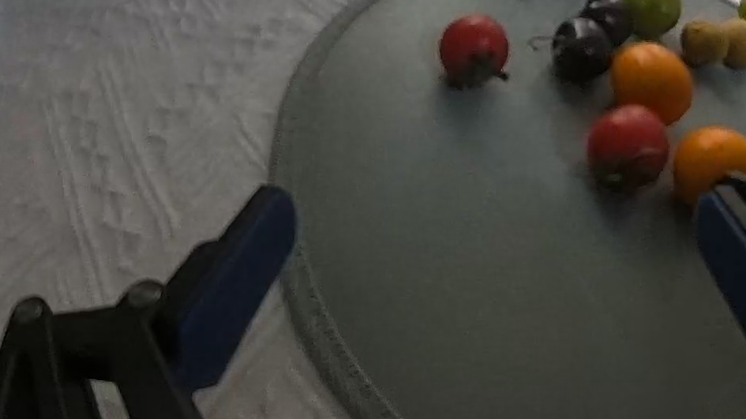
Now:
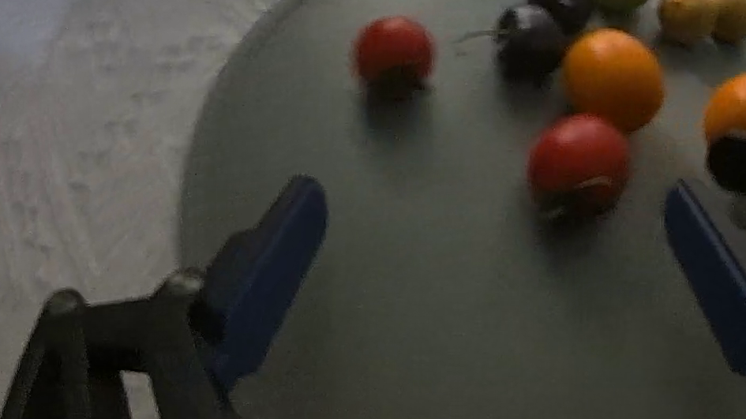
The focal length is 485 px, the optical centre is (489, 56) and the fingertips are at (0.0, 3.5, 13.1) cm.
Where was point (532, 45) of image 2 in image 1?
[586, 50]
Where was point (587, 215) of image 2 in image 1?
[635, 185]
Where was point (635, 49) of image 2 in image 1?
[670, 59]
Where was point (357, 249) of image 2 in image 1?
[441, 203]
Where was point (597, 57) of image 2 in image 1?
[639, 63]
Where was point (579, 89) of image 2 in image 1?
[624, 88]
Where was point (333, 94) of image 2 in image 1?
[415, 75]
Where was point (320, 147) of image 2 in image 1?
[404, 118]
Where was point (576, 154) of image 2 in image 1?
[630, 132]
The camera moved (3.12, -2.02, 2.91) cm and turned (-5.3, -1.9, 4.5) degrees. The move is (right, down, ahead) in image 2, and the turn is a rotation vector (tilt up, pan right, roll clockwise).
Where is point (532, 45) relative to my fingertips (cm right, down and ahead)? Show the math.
In image 1: (586, 50)
Lens distortion: small
With the camera's turn undone = (586, 50) rotated by (5.3, 1.9, -4.5) degrees = (601, -4)
Shift in x = 601 - 532 = 69 px
Pixels from centre = 601 - 489 = 112 px
Depth = (focal length × move right - pixels from centre × move ahead) / shift = (485 × 3.12 - 112 × 2.91) / 69 = (1513.2 - 325.92) / 69 = 1187.28 / 69 = 17.2 cm
Right of the camera = (x - centre x) × depth / focal length = (532 - 489) × 17.2 / 485 = 1.5 cm
Down from the camera = (y - centre y) × depth / focal length = (45 - 56) × 17.2 / 485 = -0.4 cm
From the fingertips = (right, down, depth) - fingertips = (1.5, -0.4, 17.2) - (0.0, 3.5, 13.1) = (1.5, -3.9, 4.1) cm
Between the fingers? no
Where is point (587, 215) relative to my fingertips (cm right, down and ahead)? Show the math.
In image 1: (635, 185)
Lens distortion: small
With the camera's turn undone = (635, 185) rotated by (5.3, 1.9, -4.5) degrees = (658, 127)
Shift in y = 127 - 215 = -88 px
Pixels from centre = 127 - 56 = 71 px
Depth = (focal length × move down - pixels from centre × move ahead) / shift = (485 × (-2.02) - 71 × 2.91) / (-88) = (-979.7 - 206.61) / (-88) = -1186.31 / (-88) = 13.5 cm
Right of the camera ≈ 2.9 cm
Down from the camera ≈ 4.7 cm
From the fingertips = (right, down, depth) - fingertips = (2.9, 4.7, 13.5) - (0.0, 3.5, 13.1) = (2.9, 1.2, 0.4) cm
Between the fingers? maybe
